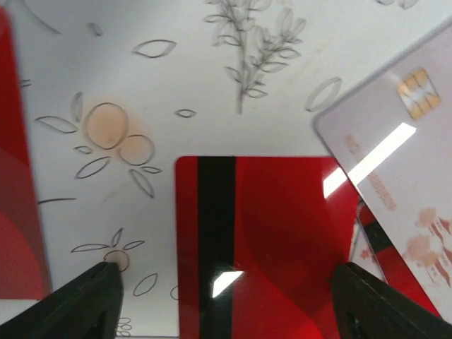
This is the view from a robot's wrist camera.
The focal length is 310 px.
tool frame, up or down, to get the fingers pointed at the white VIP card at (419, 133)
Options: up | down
up
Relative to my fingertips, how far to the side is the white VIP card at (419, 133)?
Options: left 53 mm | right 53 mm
right 53 mm
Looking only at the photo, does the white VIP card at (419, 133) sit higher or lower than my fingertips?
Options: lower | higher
higher
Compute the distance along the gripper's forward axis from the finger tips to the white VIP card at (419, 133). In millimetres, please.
9 mm
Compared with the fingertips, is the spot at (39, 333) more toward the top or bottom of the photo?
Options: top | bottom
bottom
